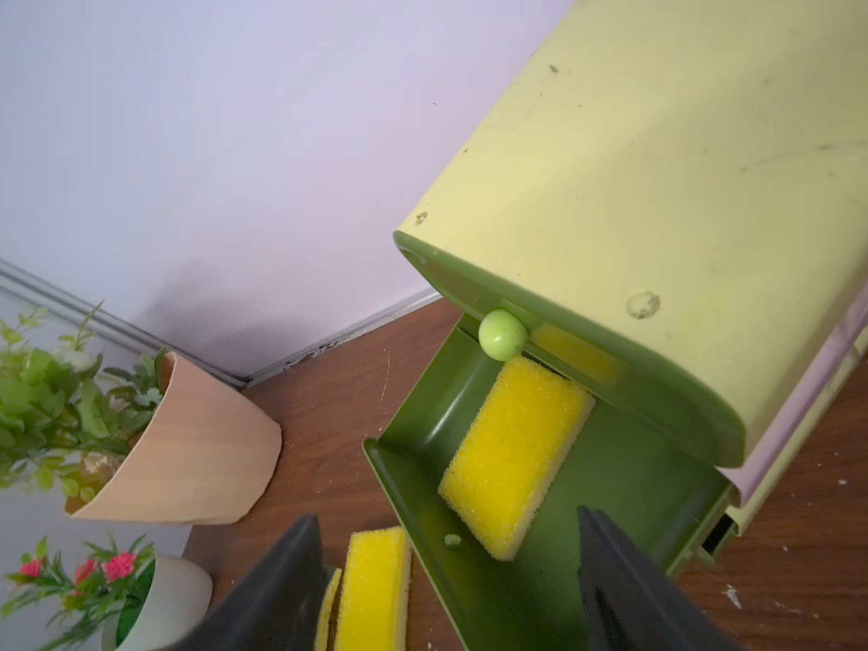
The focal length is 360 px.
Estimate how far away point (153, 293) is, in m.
0.570
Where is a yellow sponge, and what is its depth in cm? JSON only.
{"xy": [524, 430], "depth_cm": 27.5}
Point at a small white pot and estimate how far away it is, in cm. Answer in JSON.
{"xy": [177, 602], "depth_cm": 45.3}
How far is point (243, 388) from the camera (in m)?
0.749
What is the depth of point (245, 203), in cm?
44.7
